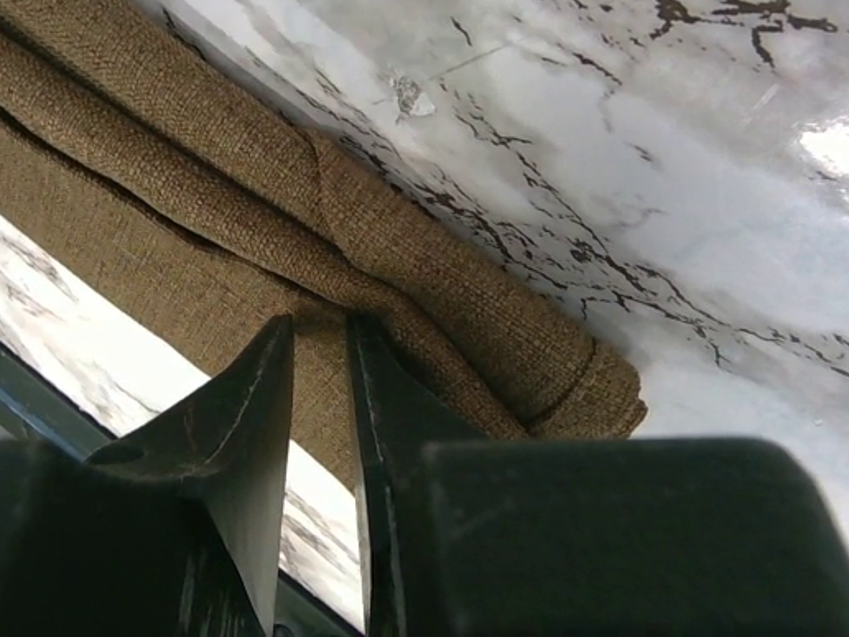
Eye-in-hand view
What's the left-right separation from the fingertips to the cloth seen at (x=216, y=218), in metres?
It's 0.021 m to the left.
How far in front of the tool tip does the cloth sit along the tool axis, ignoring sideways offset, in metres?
About 0.011 m along the axis.
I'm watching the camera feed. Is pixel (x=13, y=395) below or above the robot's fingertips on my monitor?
Pixel (x=13, y=395) appears below the robot's fingertips in the photo.
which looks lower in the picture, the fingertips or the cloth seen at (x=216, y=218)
The fingertips are lower in the picture.
